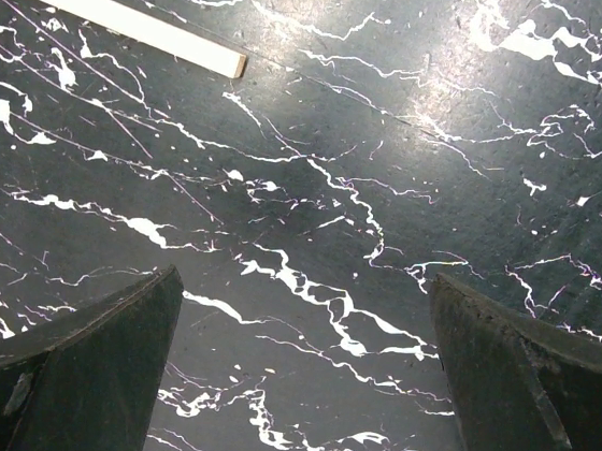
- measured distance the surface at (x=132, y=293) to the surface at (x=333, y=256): 172 mm.
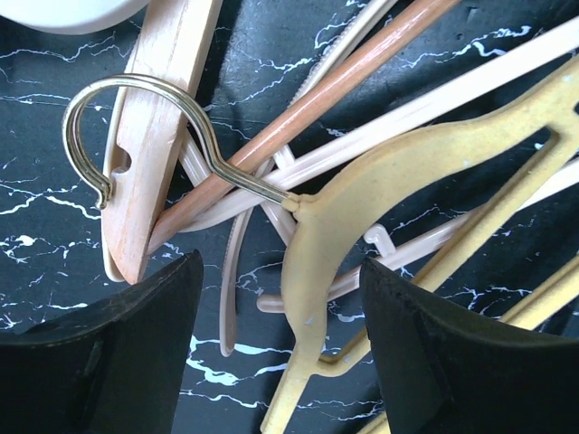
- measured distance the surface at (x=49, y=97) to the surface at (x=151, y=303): 111 mm.
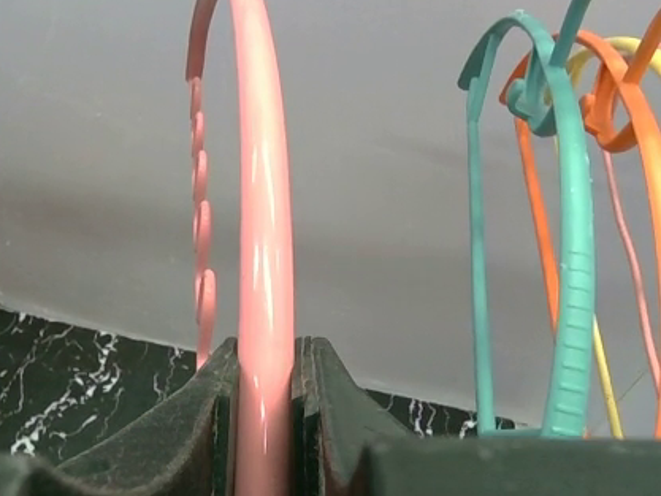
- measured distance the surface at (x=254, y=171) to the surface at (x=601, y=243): 537 mm.
